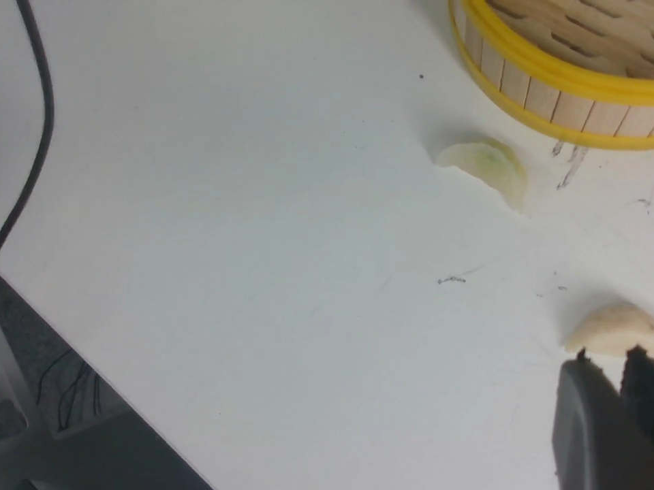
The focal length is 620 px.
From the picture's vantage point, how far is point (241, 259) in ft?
1.308

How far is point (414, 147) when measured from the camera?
396 mm

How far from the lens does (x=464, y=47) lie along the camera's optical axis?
0.393m

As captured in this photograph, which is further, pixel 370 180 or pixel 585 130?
pixel 370 180

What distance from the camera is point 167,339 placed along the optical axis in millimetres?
393

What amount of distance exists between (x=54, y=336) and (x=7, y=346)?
18.1 centimetres

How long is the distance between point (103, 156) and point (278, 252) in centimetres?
14.8

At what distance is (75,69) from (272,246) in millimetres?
210

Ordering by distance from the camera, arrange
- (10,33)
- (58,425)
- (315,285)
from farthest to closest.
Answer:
(58,425) → (10,33) → (315,285)

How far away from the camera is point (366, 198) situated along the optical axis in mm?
393

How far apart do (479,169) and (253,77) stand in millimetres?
173

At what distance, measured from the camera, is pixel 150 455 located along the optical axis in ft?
1.398

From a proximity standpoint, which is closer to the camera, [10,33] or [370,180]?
[370,180]

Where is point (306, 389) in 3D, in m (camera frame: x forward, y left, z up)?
(0.366, 0.012, -0.086)

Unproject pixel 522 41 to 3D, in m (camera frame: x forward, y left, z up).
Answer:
(0.331, -0.106, 0.110)

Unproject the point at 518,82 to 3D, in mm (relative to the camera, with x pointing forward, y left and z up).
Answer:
(354, -111, 94)

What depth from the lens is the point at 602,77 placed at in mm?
315

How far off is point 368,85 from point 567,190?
0.147 m

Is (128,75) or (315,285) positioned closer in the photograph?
(315,285)

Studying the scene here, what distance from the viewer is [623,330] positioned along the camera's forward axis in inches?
12.37

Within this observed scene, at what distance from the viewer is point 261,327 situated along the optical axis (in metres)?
0.383

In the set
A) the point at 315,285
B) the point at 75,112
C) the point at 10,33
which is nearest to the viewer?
the point at 315,285

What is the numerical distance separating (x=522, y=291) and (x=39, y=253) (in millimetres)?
317
